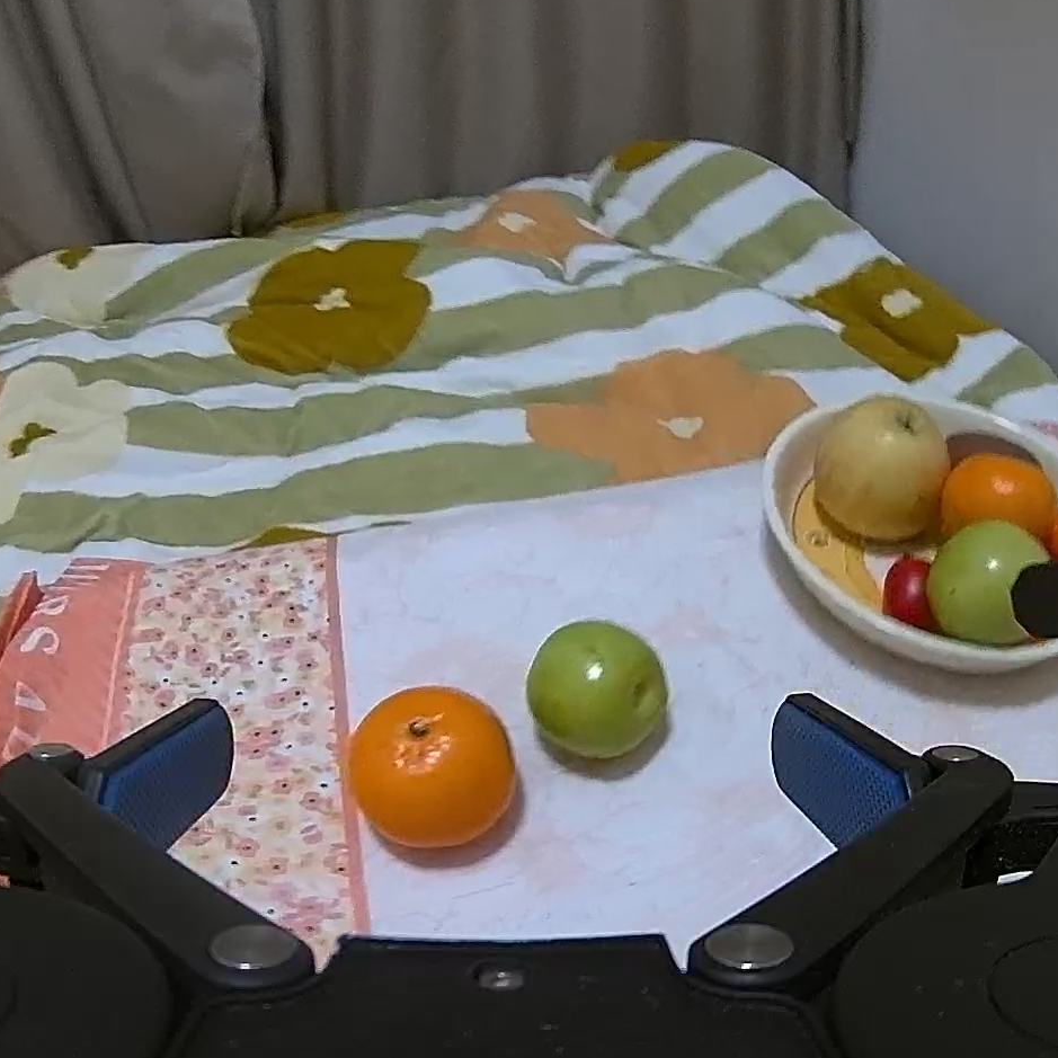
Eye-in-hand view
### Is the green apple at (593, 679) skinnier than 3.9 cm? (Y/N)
N

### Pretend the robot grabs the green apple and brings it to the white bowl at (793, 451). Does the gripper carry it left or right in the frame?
right

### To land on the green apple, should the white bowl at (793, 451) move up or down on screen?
down

